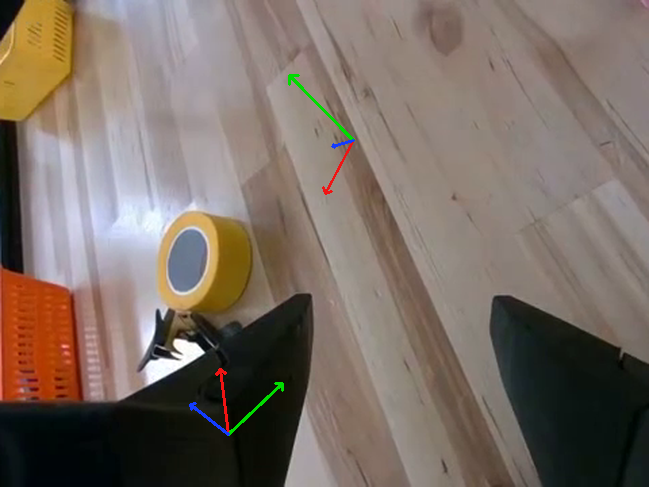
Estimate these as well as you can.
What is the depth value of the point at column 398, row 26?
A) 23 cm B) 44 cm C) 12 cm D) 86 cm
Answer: A
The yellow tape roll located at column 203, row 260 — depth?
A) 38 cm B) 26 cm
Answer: B
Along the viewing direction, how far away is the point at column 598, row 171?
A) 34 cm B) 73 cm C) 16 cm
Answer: C
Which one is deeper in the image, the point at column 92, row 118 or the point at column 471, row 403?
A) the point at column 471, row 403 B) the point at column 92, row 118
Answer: B
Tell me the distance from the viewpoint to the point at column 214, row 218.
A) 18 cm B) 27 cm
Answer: B
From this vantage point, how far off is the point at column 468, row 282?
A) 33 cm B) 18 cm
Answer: B
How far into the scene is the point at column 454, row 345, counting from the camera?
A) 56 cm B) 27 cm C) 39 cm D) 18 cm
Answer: D
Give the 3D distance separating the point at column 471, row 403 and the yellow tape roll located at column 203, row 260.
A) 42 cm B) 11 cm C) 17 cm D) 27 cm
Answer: C
